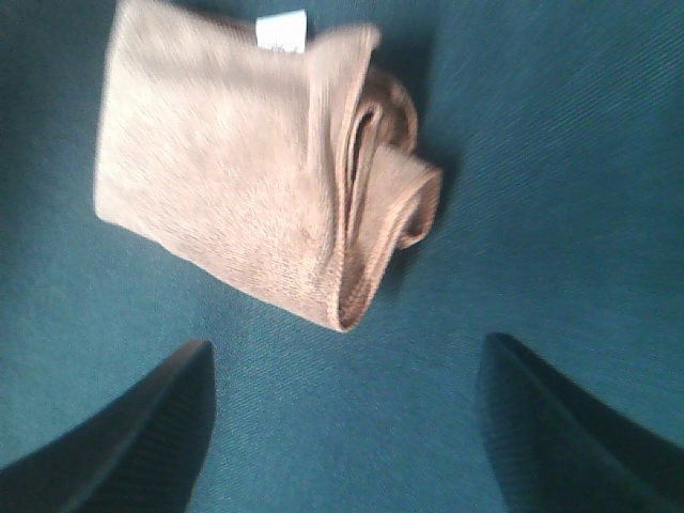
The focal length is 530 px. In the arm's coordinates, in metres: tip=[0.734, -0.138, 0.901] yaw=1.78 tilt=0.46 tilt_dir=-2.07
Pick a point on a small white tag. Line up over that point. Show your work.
Small white tag: pixel (283, 28)
Spot straight below the gripper: (440, 285)
Offset right in the picture ≈ -0.077 m
Offset up in the picture ≈ 0.123 m
Picture right, in the arm's axes = (cos(yaw), sin(yaw)) = (cos(1.78), sin(1.78)) = (-0.208, 0.978)
Picture up, in the arm's axes = (-sin(yaw), cos(yaw)) = (-0.978, -0.208)
Move = offset right * picture right + offset up * picture up = -0.077 * (-0.208, 0.978) + 0.123 * (-0.978, -0.208) = (-0.104, -0.101) m
Target = tip + move = (0.734, -0.138) + (-0.104, -0.101) = (0.630, -0.239) m
Length of the move = sqrt((-0.104)^2 + (-0.101)^2) = 0.145 m
Lined up before moving (within 0.02 m)? 0.145 >= 0.02, so no
